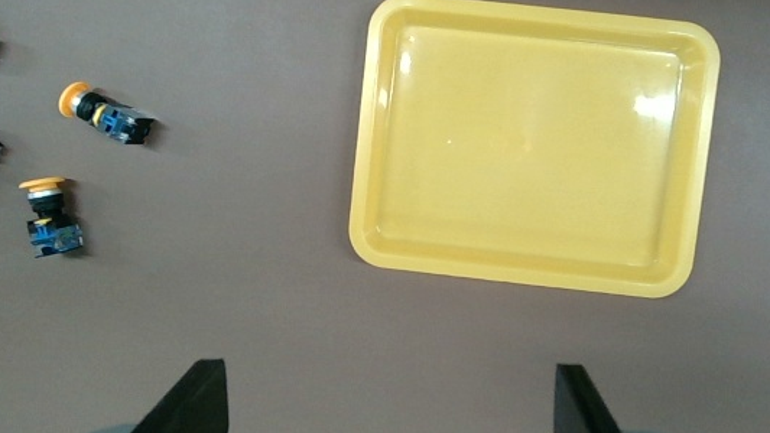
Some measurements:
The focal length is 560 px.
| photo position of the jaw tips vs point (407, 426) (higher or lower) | higher |
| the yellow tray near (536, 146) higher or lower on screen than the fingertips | higher |
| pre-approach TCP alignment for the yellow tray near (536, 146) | 0.12 metres to the right, 0.04 metres up |
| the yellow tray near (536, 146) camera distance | 0.56 metres |
